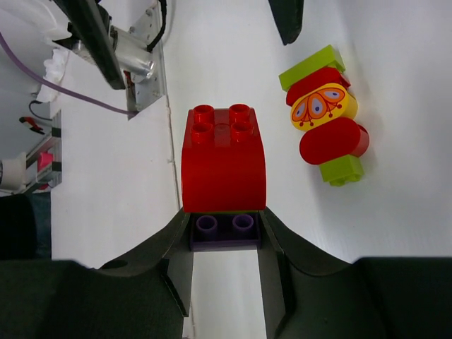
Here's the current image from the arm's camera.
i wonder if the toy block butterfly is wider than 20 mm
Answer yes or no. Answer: yes
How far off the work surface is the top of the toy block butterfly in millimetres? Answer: 31 mm
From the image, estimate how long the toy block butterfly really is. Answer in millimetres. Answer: 63 mm
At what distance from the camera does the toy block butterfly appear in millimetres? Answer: 277 mm
